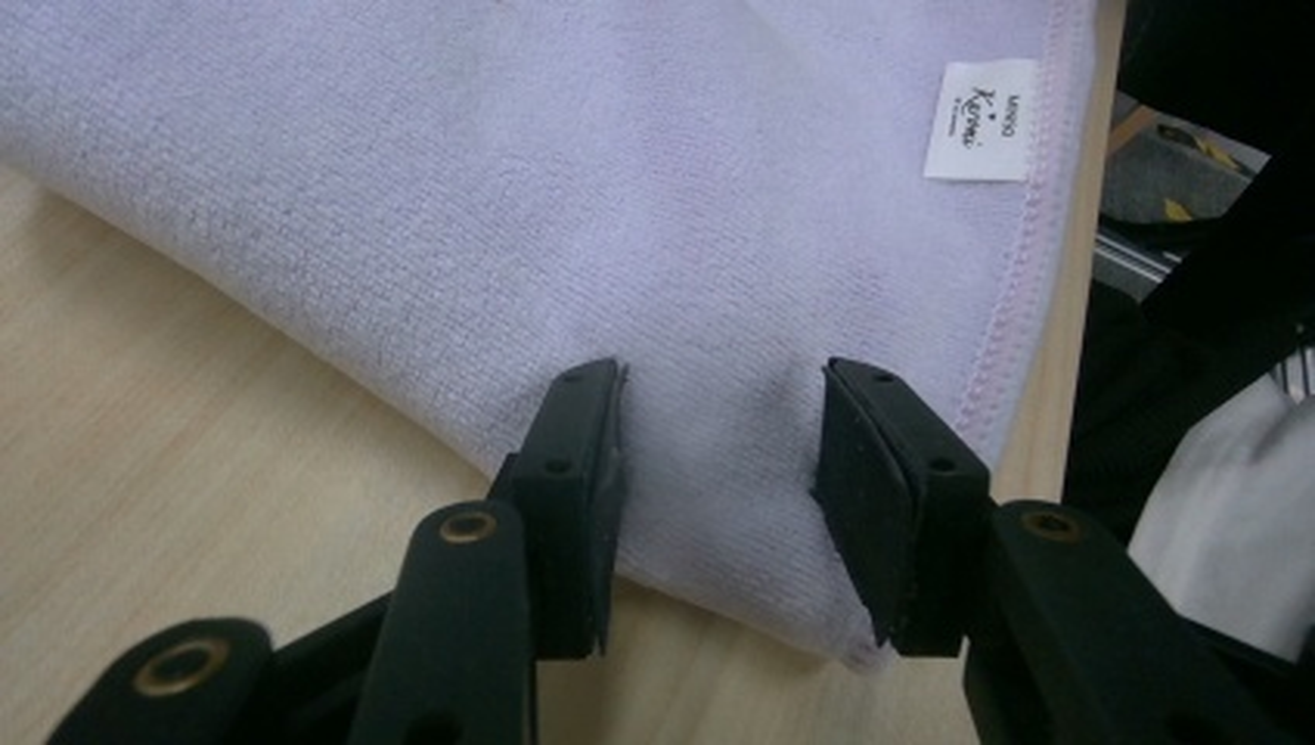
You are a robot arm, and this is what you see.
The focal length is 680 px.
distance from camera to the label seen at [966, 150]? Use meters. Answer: 0.17 meters.
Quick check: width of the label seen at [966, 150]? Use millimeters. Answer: 26 millimeters.
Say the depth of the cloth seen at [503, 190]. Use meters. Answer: 0.11 meters.
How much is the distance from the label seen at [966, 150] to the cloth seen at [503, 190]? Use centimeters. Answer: 12 centimeters.
